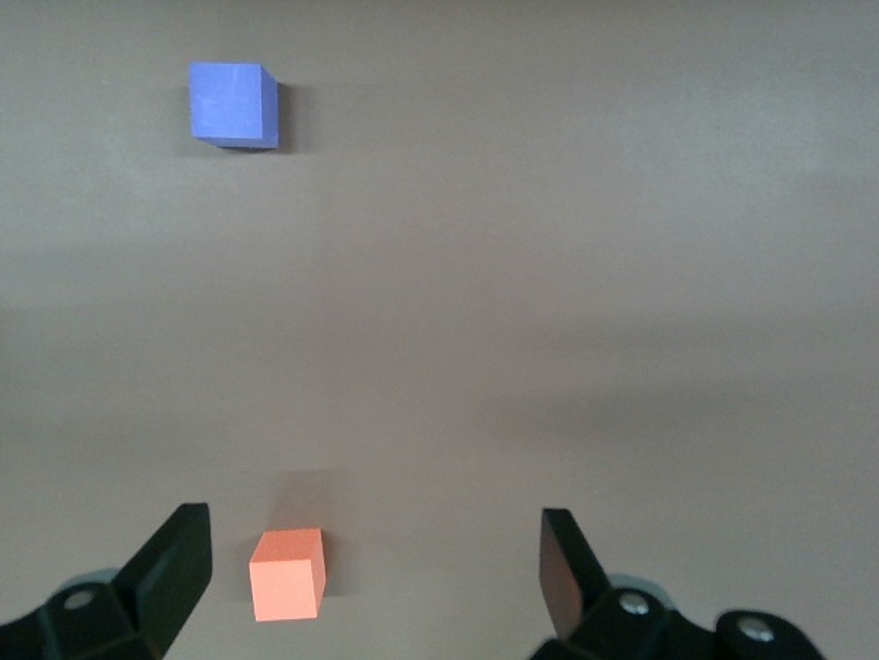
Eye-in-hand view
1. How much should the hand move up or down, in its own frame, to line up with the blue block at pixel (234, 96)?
Up by 8.0 inches.
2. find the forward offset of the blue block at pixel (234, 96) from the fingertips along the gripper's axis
About 13.0 inches.
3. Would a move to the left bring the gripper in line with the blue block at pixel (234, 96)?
Yes.
